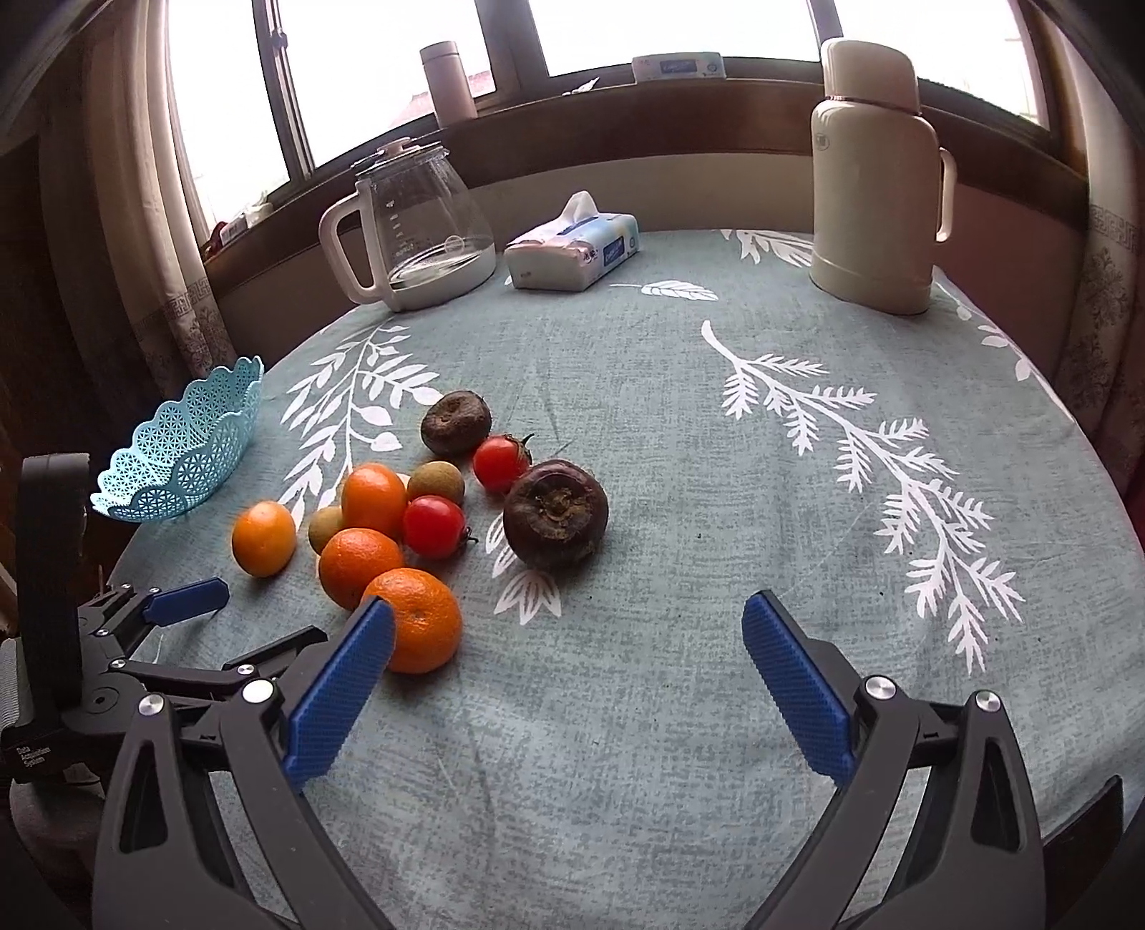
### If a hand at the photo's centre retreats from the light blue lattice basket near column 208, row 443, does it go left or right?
right

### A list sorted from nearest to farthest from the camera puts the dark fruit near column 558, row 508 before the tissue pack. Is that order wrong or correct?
correct

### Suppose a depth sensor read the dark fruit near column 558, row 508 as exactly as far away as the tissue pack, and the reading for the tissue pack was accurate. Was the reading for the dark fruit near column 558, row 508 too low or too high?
too high

